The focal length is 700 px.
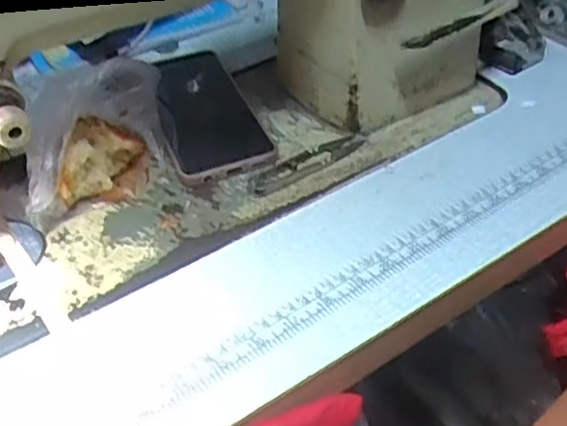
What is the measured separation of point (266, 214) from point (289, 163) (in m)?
0.051

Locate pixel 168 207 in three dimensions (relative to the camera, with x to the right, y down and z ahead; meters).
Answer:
(-0.080, -0.004, 0.490)

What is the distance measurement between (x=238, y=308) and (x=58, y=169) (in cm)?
15.4

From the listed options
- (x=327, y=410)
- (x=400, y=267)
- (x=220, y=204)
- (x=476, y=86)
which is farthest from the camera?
(x=476, y=86)

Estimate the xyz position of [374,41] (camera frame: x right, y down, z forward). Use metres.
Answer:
(0.063, -0.117, 0.476)

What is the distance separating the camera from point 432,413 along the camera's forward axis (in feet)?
3.741

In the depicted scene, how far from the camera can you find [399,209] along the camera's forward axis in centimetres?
47.9

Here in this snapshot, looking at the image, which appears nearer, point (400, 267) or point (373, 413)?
point (400, 267)

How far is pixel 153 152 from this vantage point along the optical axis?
20.03 inches

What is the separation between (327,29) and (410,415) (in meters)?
0.807

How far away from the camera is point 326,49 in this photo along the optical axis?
19.80 inches

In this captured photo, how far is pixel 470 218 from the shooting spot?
469 millimetres

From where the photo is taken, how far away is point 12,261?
45.9 cm

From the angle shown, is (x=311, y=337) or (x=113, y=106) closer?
(x=311, y=337)

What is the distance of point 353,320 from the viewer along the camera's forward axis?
41.1 centimetres

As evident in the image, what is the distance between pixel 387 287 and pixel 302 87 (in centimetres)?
19.5

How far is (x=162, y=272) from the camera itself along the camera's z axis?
0.447 metres

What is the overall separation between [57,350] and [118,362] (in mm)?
40

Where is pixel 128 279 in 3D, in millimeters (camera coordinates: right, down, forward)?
(-99, 42, 446)

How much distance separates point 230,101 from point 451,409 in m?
0.777

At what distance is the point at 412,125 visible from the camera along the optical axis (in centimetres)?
53.8

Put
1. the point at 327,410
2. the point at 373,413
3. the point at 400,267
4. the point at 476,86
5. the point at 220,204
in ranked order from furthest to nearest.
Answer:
the point at 373,413 → the point at 476,86 → the point at 220,204 → the point at 400,267 → the point at 327,410
